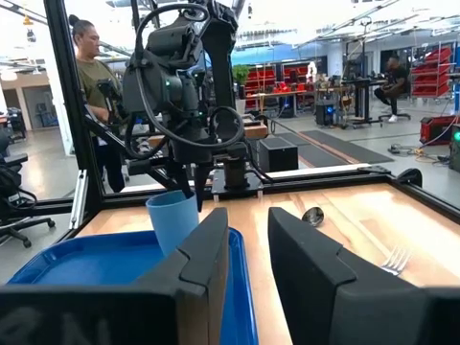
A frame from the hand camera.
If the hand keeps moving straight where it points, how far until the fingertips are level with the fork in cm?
Looks like 26.2 centimetres.
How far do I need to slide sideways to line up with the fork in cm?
Close to 22.7 centimetres to the right.
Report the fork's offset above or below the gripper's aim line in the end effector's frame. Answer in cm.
Approximately 21.2 centimetres down.
